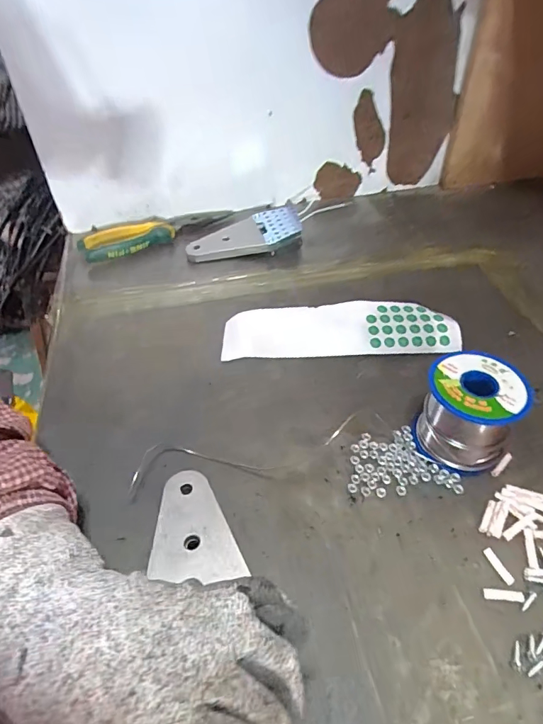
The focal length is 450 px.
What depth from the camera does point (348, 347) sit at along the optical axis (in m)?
0.415

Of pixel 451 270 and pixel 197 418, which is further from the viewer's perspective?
pixel 451 270

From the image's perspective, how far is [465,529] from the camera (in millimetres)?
296

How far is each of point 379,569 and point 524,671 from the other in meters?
0.087

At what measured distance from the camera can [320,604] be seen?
0.267 m

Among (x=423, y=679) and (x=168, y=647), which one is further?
(x=423, y=679)

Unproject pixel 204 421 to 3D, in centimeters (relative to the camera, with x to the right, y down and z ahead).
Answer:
(-5.4, 4.7, 36.0)

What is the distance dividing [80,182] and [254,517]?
49.0 centimetres

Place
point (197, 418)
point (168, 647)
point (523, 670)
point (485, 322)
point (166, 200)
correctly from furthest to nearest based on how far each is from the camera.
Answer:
1. point (166, 200)
2. point (485, 322)
3. point (197, 418)
4. point (523, 670)
5. point (168, 647)

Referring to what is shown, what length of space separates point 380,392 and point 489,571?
15.3cm

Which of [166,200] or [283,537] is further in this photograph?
[166,200]

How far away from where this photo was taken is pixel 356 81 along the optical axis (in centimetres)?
53.7

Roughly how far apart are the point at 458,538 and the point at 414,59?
537 millimetres

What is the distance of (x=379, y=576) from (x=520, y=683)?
8.5 cm

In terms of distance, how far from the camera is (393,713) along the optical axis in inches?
9.10

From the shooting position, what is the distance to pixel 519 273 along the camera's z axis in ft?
1.646

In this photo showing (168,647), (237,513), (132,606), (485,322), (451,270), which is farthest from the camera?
(451,270)

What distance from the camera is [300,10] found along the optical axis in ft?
1.753

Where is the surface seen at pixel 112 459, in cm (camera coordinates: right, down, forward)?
(-12.0, 7.4, 33.9)

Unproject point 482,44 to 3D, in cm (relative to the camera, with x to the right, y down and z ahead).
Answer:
(24.7, -37.1, 52.6)

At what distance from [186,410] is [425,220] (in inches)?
16.50

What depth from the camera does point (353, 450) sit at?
0.341m

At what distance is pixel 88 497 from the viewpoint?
1.046ft
